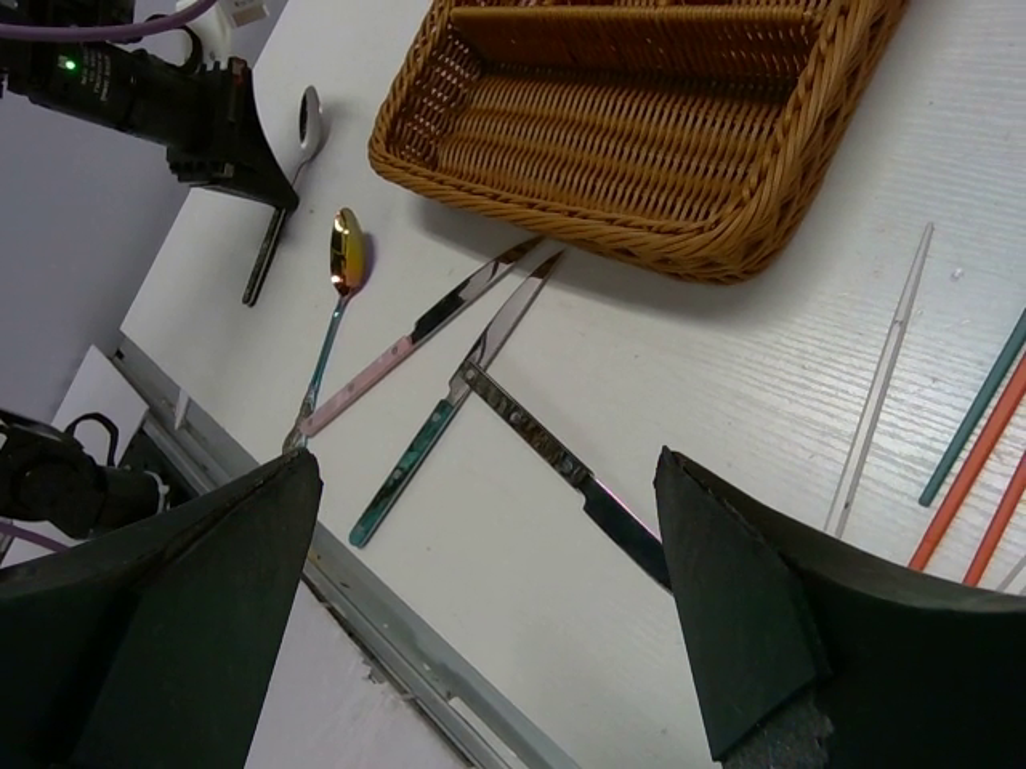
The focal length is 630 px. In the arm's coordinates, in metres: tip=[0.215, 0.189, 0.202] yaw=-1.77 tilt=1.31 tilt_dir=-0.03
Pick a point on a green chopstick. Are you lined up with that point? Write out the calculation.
Green chopstick: at (959, 436)
Going straight down, the gripper lands at: (714, 553)
Error right in the image ≈ 0.107 m
Error up in the image ≈ 0.041 m
Image right, in the arm's axes = (cos(yaw), sin(yaw)) = (cos(-1.77), sin(-1.77)) = (-0.198, -0.980)
Image up, in the arm's axes = (-sin(yaw), cos(yaw)) = (0.980, -0.198)
Move = error right × image right + error up × image up = 0.107 × (-0.198, -0.980) + 0.041 × (0.980, -0.198) = (0.019, -0.113) m
Target = tip + move = (0.215, 0.189) + (0.019, -0.113) = (0.234, 0.076) m
Length of the move = √(0.019² + (-0.113)²) = 0.115 m
Lined up (within 0.02 m)? 0.115 ≥ 0.02, so no
